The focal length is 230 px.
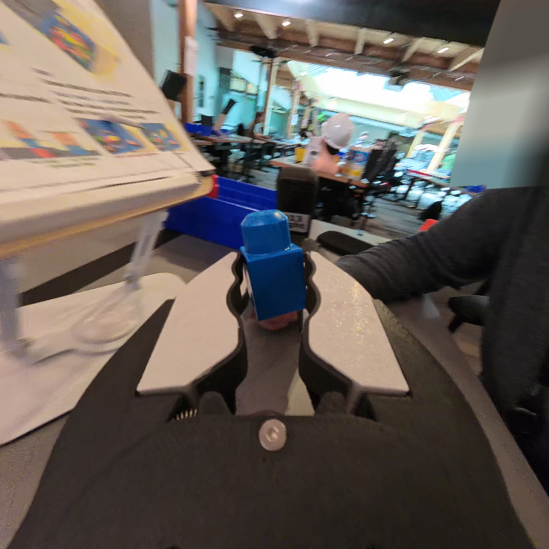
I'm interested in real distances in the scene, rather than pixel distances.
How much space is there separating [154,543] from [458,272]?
0.510 metres

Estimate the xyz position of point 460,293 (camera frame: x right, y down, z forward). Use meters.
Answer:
(1.653, 0.172, 2.050)

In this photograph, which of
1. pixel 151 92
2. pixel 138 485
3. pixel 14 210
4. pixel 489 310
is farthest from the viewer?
pixel 489 310

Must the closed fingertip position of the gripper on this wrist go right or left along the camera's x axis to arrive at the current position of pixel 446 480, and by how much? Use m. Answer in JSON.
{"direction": "right", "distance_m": 0.032}

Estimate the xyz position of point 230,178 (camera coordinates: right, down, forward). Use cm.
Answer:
(-78.5, -173.3, 414.8)

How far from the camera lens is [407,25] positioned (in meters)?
3.047

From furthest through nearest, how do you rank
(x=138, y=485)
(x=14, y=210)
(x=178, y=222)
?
(x=178, y=222) → (x=14, y=210) → (x=138, y=485)

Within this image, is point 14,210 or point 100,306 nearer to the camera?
point 14,210

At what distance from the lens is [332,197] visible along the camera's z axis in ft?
7.271

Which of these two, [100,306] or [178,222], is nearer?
[100,306]

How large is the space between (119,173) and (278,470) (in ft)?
0.743

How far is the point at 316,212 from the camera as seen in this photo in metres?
2.435

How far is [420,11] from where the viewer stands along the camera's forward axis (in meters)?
2.936

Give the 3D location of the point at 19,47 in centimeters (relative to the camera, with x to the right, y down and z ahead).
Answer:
(-19.1, -17.0, 17.2)

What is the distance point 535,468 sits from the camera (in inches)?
9.90

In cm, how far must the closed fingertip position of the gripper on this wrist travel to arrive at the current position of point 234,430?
10.3

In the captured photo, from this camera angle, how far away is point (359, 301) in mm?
91

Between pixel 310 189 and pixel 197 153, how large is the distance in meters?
0.170

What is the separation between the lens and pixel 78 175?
16.1 centimetres

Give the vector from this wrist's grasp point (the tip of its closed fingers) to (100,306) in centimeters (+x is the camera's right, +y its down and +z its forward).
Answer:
(-22.1, 5.1, 15.0)

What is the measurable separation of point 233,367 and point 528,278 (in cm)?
39.2

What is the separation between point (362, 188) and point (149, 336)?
188.5 cm

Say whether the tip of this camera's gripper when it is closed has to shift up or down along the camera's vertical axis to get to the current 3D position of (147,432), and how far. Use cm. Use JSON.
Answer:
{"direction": "down", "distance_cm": 4.6}

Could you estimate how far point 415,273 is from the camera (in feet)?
1.413

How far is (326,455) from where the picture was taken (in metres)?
0.046

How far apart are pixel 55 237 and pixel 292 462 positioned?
19.0 centimetres

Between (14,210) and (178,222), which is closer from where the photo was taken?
(14,210)
